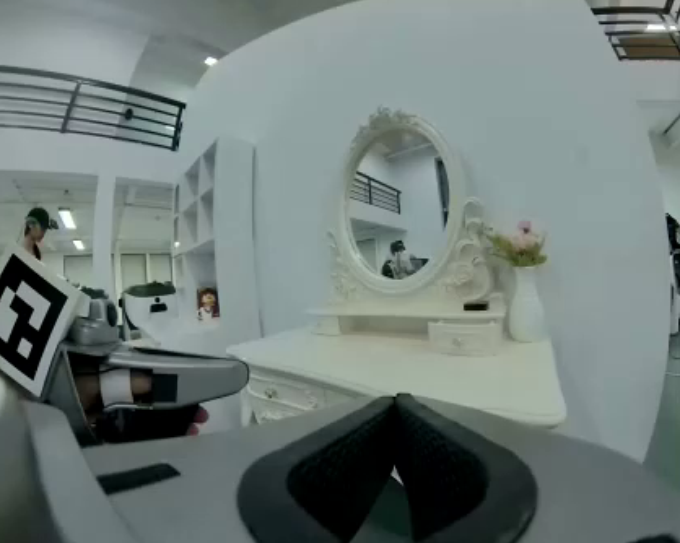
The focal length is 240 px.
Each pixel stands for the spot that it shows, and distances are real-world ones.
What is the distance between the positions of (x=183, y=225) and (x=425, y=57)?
1.91 m

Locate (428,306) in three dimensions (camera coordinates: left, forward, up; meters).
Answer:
(-0.279, 0.740, -0.113)

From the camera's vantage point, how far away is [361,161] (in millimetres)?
990

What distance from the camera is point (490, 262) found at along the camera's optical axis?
638 millimetres

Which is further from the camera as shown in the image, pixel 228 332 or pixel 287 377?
pixel 228 332

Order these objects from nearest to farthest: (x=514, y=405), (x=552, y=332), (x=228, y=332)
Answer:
1. (x=514, y=405)
2. (x=552, y=332)
3. (x=228, y=332)

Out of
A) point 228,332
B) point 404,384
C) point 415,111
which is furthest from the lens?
point 228,332

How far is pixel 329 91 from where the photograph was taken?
112.2 cm

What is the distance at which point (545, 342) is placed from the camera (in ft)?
1.56

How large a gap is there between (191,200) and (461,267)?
1.82 meters

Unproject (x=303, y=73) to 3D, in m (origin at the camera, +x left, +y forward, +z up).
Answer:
(0.269, 1.266, 1.165)

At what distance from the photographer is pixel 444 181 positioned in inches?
29.41

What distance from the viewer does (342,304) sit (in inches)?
39.02

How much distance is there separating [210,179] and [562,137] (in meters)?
1.77

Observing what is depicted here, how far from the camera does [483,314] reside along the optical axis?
0.54m

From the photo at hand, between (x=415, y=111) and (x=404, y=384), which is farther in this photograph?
(x=415, y=111)

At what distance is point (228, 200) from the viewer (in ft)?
4.66

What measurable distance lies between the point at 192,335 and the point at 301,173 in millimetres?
1009

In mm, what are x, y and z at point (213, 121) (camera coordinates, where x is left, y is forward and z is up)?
(1238, 2085, 1387)

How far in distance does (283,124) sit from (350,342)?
4.231ft

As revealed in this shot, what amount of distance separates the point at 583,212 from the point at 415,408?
2.638 feet

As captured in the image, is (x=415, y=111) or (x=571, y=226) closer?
(x=571, y=226)

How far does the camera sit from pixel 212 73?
7.719 feet
